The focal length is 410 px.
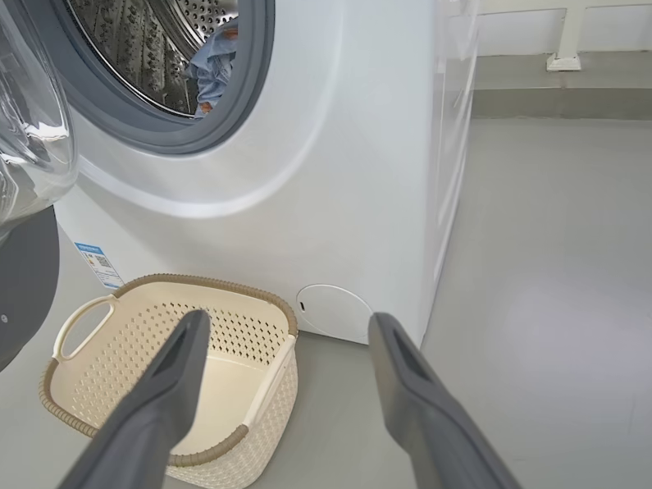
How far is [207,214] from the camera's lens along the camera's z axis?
1.532ft

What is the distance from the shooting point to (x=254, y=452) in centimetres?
38.0

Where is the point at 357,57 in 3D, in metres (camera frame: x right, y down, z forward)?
(0.022, -0.136, 0.299)

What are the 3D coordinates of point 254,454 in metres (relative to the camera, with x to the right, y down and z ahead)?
(-0.069, 0.207, 0.382)

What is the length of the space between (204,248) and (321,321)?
17.9 centimetres

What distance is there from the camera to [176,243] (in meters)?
0.520

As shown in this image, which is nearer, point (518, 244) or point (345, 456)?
point (345, 456)

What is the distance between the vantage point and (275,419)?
40.8cm

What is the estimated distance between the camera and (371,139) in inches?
13.23

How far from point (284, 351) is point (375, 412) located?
15.8cm

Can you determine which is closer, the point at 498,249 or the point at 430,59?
the point at 430,59

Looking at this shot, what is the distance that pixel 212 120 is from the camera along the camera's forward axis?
15.65 inches

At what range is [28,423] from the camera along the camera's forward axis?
1.679ft

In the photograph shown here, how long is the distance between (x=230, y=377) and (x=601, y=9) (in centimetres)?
114.6

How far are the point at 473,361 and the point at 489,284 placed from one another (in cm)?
14.4

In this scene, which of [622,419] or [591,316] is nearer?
[622,419]

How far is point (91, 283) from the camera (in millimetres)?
745
